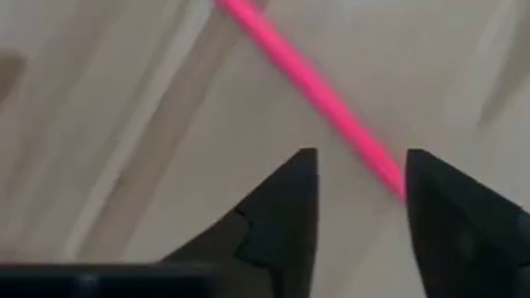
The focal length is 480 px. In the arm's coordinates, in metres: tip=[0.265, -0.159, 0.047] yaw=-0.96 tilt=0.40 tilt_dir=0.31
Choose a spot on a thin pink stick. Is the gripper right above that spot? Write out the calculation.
Thin pink stick: at (300, 80)
Going straight down, the gripper lands at: (335, 150)
Offset right in the picture ≈ -0.012 m
Offset up in the picture ≈ 0.024 m
Picture right, in the arm's axes = (cos(yaw), sin(yaw)) = (cos(-0.96), sin(-0.96)) = (0.574, -0.819)
Picture up, in the arm's axes = (-sin(yaw), cos(yaw)) = (0.819, 0.574)
Move = offset right × picture right + offset up × picture up = -0.012 × (0.574, -0.819) + 0.024 × (0.819, 0.574) = (0.013, 0.024) m
New position = tip + move = (0.265, -0.159) + (0.013, 0.024) = (0.278, -0.135) m
Distance to move = √(0.013² + 0.024²) = 0.027 m
Lined up (within 0.02 m)? 0.027 ≥ 0.02, so no
